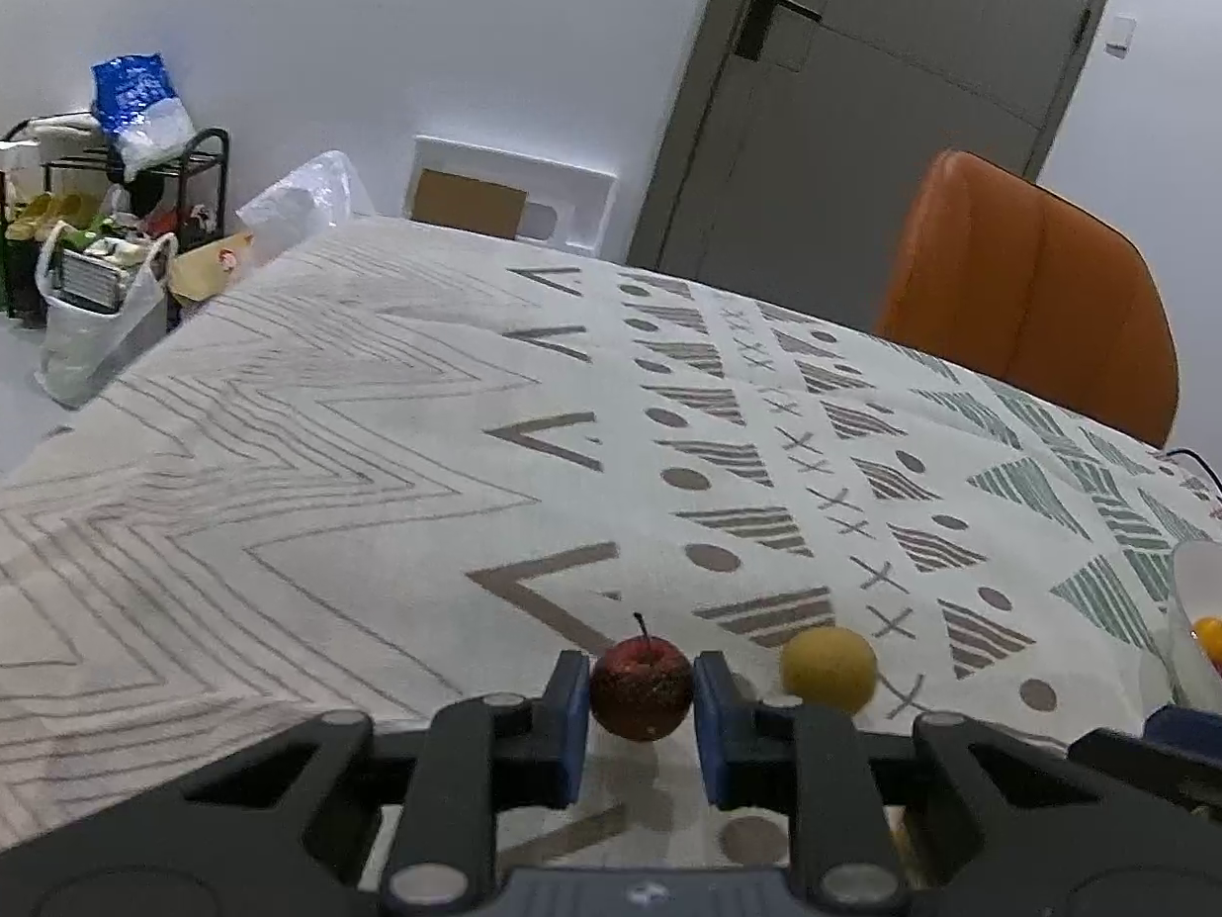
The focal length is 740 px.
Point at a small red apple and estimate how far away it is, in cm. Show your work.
Pixel: (641, 687)
Endpoints: (607, 732), (676, 646)
Span in pixels = √((676 - 607)² + (732 - 646)²) = 110 px
True span ≈ 2.2 cm
Depth = focal length × true span / span in pixels = 740 × 2.2 / 110 = 14.8 cm
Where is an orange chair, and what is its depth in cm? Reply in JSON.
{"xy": [1034, 300], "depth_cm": 75.5}
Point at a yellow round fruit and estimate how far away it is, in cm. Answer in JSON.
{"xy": [829, 668], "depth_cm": 19.3}
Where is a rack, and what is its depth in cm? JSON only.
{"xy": [203, 160], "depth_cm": 132.1}
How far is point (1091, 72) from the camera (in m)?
1.29
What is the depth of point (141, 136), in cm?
116.5
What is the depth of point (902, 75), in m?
1.39
